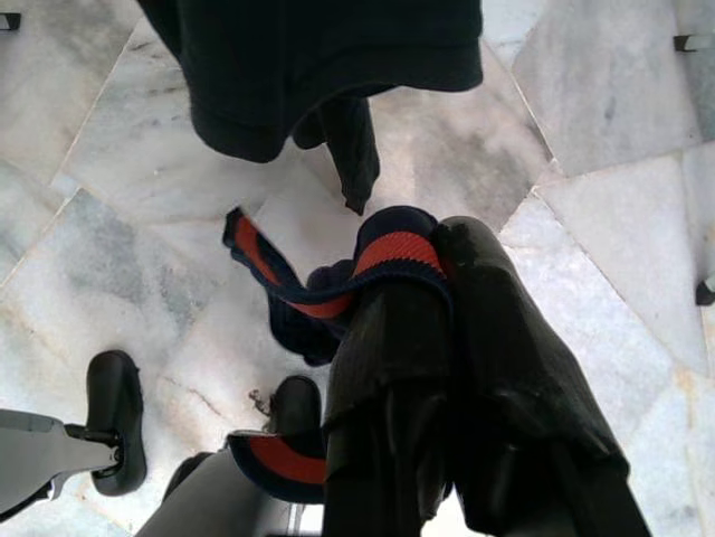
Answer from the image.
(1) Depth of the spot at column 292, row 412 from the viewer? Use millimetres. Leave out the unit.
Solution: 595
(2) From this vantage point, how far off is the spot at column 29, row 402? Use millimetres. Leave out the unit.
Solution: 633
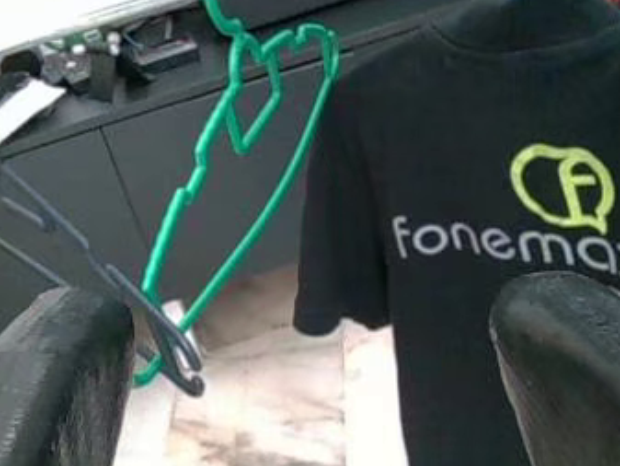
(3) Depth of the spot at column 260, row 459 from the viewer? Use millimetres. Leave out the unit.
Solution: 1193
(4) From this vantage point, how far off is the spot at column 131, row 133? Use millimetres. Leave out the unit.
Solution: 1069
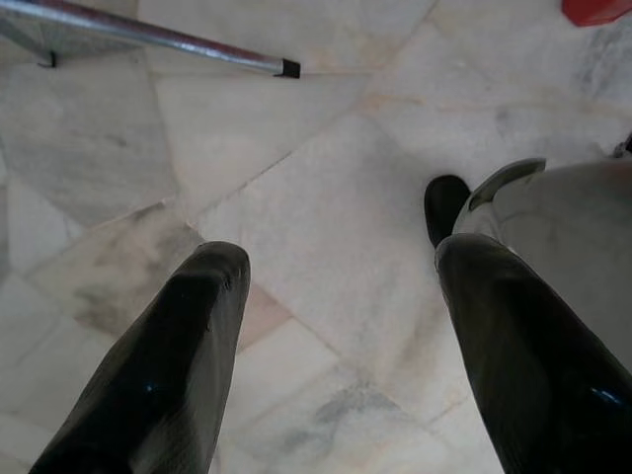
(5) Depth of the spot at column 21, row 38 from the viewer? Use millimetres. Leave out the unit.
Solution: 536
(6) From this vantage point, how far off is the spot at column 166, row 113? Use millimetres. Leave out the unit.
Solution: 629
